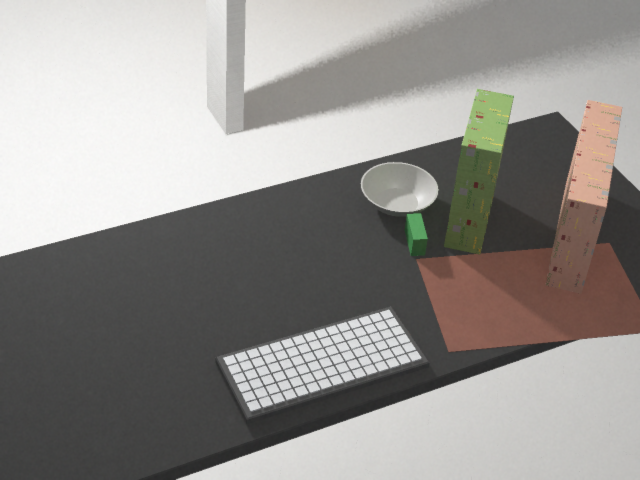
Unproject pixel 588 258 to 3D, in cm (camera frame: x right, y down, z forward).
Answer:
(43.3, 3.0, 190.8)

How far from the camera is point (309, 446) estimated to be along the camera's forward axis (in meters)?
2.556

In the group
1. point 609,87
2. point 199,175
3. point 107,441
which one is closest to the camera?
point 107,441

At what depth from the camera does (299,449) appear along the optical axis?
2.548 m

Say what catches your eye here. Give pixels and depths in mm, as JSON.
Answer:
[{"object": "box", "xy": [478, 170], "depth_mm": 1903}]

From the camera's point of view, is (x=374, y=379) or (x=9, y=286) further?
(x=9, y=286)

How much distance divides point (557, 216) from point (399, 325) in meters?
0.422

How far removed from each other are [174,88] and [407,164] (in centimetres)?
153.1

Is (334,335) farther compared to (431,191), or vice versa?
(431,191)

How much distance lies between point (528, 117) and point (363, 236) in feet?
5.262

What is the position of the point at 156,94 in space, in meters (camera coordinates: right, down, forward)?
(-0.481, -0.428, 3.479)

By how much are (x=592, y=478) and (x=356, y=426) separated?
20.40 inches

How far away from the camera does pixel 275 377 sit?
1766 millimetres

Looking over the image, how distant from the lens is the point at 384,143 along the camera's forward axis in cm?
336.8

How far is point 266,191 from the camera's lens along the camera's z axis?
6.925 feet

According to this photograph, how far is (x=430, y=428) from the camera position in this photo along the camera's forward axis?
261.2 cm

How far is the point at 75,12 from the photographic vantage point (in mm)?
3783

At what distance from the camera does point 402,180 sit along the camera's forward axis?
213.4 cm
